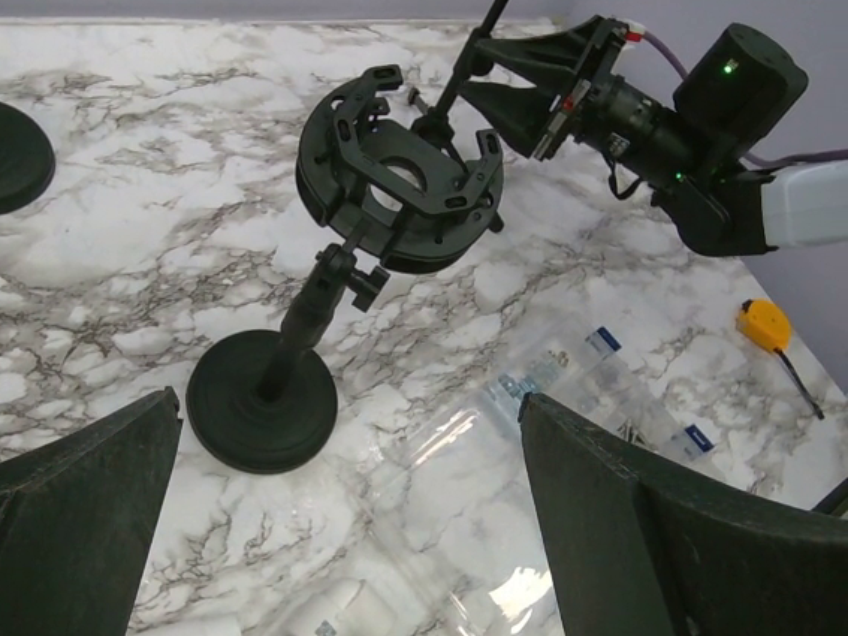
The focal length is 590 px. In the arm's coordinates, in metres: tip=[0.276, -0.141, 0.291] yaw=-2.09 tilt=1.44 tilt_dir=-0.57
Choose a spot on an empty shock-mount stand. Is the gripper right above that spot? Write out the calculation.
Empty shock-mount stand: at (400, 186)
Spot straight below the gripper: (219, 583)
Gap right in the image ~ 0.038 m
Gap up in the image ~ 0.141 m
Image right, in the arm's axes = (cos(yaw), sin(yaw)) = (cos(-2.09), sin(-2.09)) = (-0.496, -0.868)
Image up, in the arm's axes = (-sin(yaw), cos(yaw)) = (0.868, -0.496)
Move = gap right * image right + gap up * image up = 0.038 * (-0.496, -0.868) + 0.141 * (0.868, -0.496) = (0.104, -0.103) m
Target = tip + move = (0.276, -0.141) + (0.104, -0.103) = (0.380, -0.244) m
Length of the move = sqrt(0.104**2 + (-0.103)**2) = 0.146 m
Lined up (within 0.02 m)? 0.146 >= 0.02, so no
